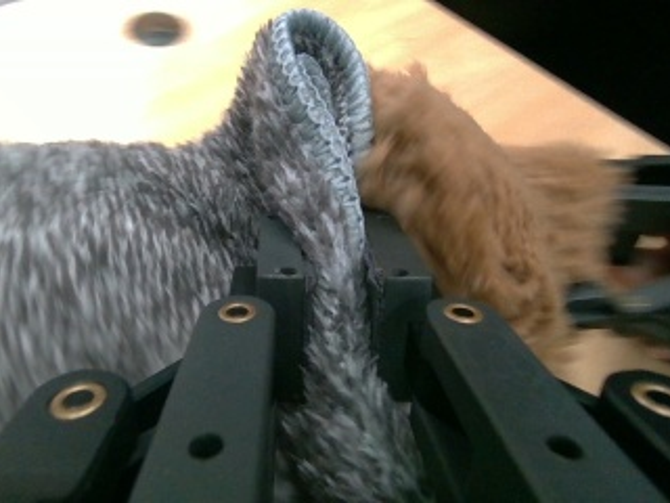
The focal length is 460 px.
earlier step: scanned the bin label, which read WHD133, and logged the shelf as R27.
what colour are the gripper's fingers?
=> the gripper's fingers are black.
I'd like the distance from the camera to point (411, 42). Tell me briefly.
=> That's 41.9 cm.
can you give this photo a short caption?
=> gripper holding fuzzy grey fabric
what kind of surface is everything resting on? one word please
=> table
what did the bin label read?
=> it read WHD133
